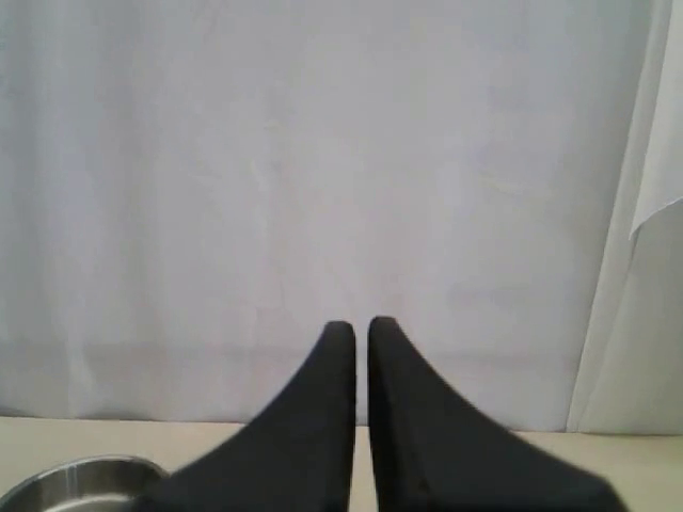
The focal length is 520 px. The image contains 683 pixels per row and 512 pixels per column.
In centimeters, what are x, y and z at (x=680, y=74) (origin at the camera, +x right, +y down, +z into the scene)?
(39.4, -18.6, 61.4)

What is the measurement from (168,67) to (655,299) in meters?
0.731

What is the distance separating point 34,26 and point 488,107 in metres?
0.597

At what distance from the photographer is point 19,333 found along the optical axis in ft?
2.535

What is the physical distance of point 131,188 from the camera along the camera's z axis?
72.3 cm

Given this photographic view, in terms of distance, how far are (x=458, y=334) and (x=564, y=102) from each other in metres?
0.347

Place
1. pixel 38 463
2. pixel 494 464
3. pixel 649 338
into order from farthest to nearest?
pixel 649 338
pixel 38 463
pixel 494 464

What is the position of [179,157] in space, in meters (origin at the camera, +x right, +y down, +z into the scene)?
(-0.217, -0.105, 0.713)

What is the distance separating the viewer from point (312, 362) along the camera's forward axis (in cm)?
9.5

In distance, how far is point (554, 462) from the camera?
61 millimetres

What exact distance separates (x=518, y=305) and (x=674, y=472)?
294mm

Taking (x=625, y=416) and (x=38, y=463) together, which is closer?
(x=38, y=463)

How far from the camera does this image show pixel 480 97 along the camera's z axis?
0.690 metres

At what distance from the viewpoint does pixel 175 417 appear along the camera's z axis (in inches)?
31.50

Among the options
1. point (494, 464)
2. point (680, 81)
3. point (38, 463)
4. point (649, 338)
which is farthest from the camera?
point (649, 338)

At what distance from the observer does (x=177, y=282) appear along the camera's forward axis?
0.751 m

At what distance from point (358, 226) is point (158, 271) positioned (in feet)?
0.951

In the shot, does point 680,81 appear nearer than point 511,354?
Yes

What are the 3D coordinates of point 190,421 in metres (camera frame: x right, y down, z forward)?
(-0.225, 0.281, 0.796)

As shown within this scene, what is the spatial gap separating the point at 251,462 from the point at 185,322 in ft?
2.433

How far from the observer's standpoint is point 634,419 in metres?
0.784

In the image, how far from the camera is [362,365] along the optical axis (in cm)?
77.4
